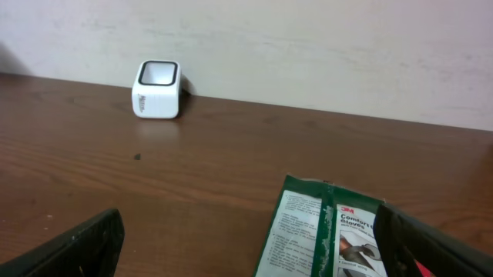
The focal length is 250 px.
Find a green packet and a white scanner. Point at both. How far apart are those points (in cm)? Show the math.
Green packet: at (323, 230), depth ~ 28.2 cm
White scanner: at (159, 89), depth ~ 47.1 cm
Difference in the image plane ~ 31.9 cm
Depth difference = 47.1 - 28.2 = 18.9 cm
Distance = sqrt(difference in the image plane**2 + depth difference**2) = sqrt(31.9**2 + 18.9**2) = 37.1 cm
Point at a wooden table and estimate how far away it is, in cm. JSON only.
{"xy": [192, 169], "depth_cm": 38.1}
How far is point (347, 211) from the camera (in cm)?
31.3
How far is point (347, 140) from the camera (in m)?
0.495
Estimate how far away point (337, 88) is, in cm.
57.3
